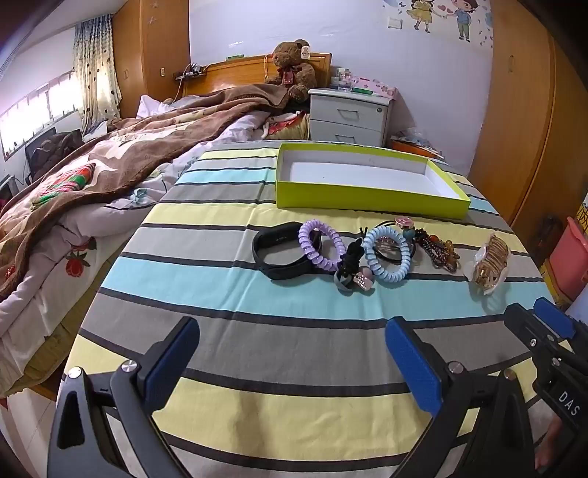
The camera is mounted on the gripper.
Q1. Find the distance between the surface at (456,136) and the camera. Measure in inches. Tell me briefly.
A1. Seen from the camera, the surface at (456,136) lies at a depth of 40 in.

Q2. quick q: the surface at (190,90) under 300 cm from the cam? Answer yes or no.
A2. yes

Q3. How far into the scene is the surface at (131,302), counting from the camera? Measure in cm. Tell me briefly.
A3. The surface at (131,302) lies at roughly 16 cm from the camera.

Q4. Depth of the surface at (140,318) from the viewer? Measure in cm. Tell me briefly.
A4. The camera is separated from the surface at (140,318) by 16 cm.

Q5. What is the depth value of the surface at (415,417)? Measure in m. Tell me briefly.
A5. Looking through the camera, the surface at (415,417) is about 0.10 m away.

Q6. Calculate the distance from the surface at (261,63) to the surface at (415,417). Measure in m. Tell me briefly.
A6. Going straight from the surface at (261,63) to the surface at (415,417) covers 1.93 m.

